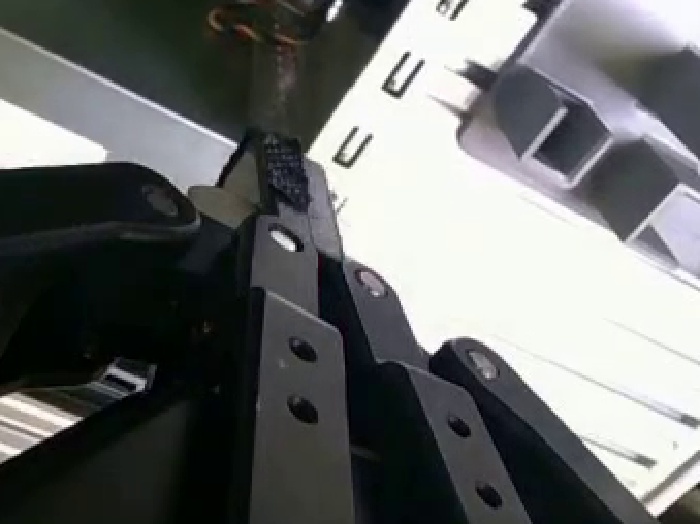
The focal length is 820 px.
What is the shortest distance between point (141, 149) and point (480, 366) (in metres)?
0.130

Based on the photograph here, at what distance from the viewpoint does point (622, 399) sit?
0.512 metres

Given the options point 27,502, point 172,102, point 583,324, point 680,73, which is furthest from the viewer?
point 583,324

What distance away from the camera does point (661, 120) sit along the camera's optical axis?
37.6 centimetres

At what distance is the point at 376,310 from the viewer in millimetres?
120

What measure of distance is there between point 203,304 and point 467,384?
1.46 inches

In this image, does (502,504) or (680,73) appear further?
(680,73)

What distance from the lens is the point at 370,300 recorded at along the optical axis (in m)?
0.123

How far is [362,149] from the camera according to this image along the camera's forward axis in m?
0.203

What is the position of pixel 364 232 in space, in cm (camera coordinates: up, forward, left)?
(1.6, 42.3, -0.7)

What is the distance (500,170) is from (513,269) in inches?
2.49

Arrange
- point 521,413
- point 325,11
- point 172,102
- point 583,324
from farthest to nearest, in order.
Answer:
point 583,324 > point 325,11 > point 172,102 > point 521,413

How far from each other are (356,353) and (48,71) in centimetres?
13.2

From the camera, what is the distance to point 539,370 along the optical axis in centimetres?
49.1

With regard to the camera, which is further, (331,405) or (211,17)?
(211,17)

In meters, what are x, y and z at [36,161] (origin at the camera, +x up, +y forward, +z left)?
(0.027, 0.213, 0.085)

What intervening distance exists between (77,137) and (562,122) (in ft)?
0.777

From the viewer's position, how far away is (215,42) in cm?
26.4

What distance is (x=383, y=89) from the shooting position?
0.637ft

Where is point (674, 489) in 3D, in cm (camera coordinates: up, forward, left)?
(-14.8, 56.8, -20.9)

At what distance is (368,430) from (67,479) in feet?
0.137

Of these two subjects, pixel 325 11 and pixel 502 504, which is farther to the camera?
pixel 325 11

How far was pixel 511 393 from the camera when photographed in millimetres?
114
